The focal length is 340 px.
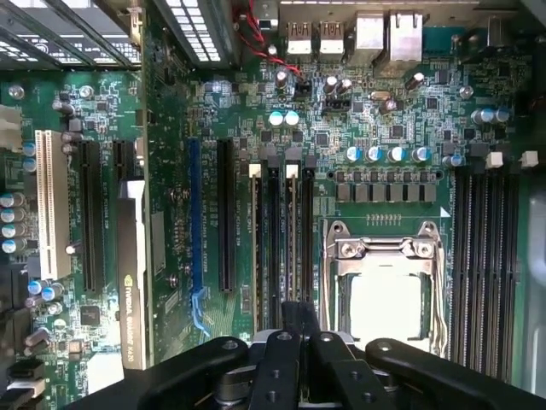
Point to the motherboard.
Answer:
(392,127)

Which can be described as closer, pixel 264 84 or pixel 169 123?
pixel 169 123

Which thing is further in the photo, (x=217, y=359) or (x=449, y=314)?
(x=449, y=314)

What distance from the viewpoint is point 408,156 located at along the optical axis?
0.203 meters

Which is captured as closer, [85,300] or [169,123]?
[169,123]

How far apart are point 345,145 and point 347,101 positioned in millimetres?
26

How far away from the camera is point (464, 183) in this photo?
203 mm

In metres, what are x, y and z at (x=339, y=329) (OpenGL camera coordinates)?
(0.041, -0.073, -0.204)

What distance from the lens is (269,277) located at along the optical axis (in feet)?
0.671

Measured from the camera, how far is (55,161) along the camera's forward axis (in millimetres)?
190

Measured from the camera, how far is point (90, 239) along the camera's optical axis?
200mm

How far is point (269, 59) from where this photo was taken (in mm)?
187

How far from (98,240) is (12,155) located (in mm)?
73

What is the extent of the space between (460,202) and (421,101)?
6.5 centimetres

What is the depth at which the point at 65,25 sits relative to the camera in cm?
14.7

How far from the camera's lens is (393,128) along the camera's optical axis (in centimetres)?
20.2

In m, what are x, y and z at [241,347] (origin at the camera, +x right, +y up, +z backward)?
(-0.010, -0.042, -0.102)

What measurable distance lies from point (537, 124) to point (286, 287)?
180 millimetres
